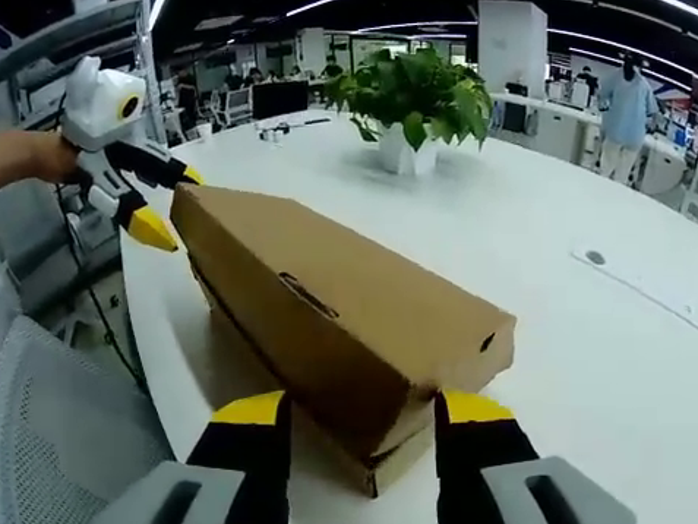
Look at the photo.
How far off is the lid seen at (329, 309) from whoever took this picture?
12.7cm.
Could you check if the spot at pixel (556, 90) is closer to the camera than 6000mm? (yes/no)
Yes.
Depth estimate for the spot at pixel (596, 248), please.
41.3cm.
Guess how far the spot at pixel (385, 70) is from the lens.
50.1cm.
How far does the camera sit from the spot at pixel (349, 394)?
11.1cm.
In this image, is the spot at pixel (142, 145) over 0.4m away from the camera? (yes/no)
No.
